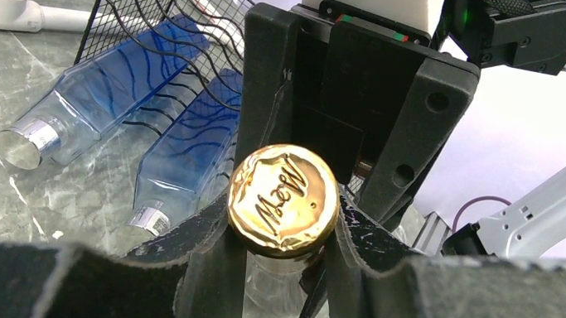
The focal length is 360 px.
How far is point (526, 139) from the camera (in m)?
0.675
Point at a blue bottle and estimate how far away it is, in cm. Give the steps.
Location: (100, 90)
Edges: (77, 65), (122, 118)
Size in pixels = √((122 - 77)² + (118 - 65)²) = 70 px
True size ≈ 5.8 cm
Distance = focal length · true size / size in pixels = 360 · 5.8 / 70 = 29.8 cm
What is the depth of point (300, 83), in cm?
17.5
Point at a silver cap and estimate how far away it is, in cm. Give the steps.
Location: (26, 142)
Edges: (6, 160), (47, 124)
Size in pixels = √((47 - 6)² + (160 - 124)²) = 55 px
True size ≈ 4.0 cm
Distance = focal length · true size / size in pixels = 360 · 4.0 / 55 = 26.2 cm
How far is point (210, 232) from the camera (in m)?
0.087
